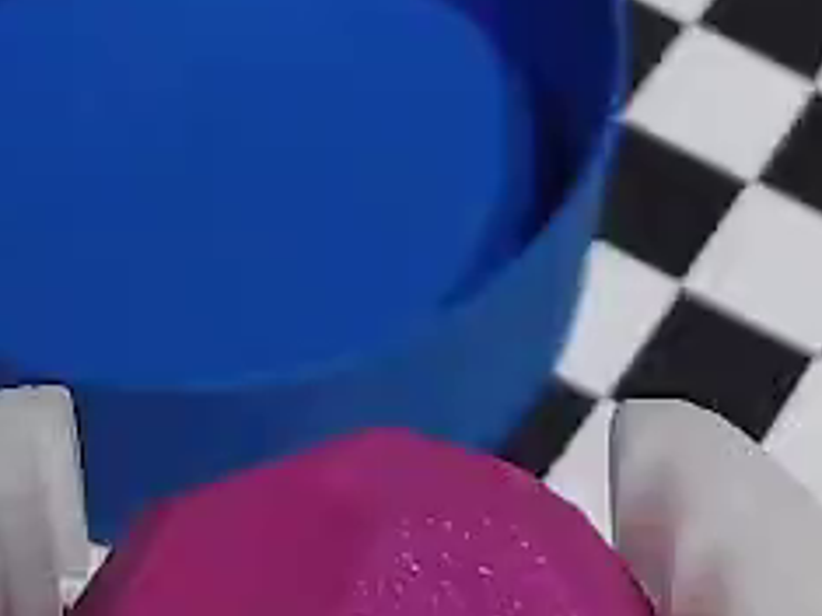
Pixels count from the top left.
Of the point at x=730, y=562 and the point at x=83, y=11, the point at x=730, y=562 is higher.
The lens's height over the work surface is 20.7 cm.
